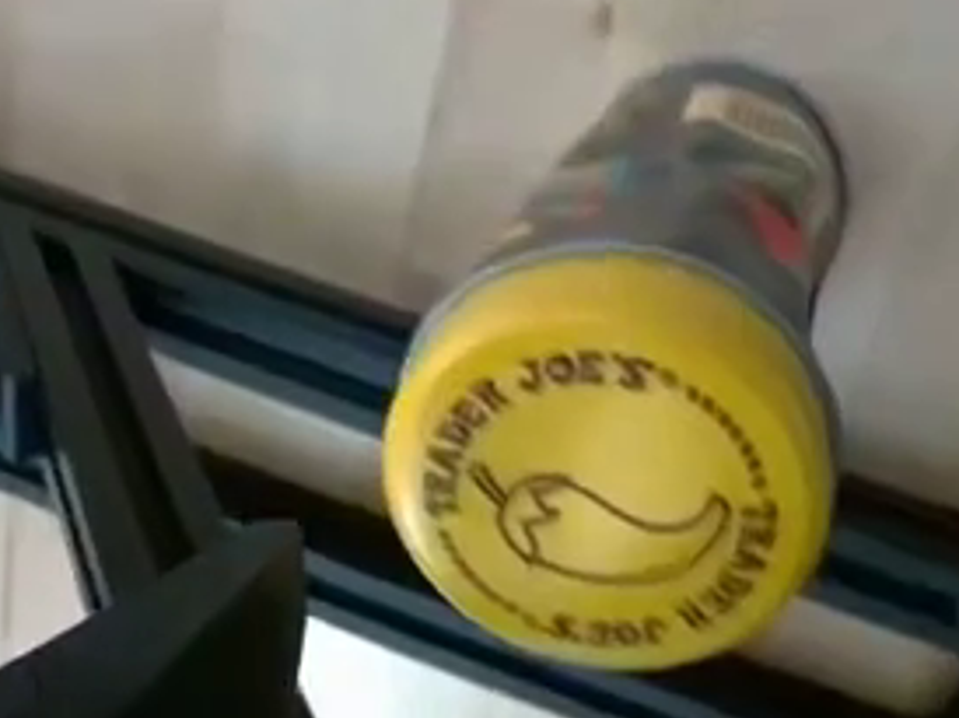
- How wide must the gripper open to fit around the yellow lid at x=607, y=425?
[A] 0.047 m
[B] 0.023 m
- A
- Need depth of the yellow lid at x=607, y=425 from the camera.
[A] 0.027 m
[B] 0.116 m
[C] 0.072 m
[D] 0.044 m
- B
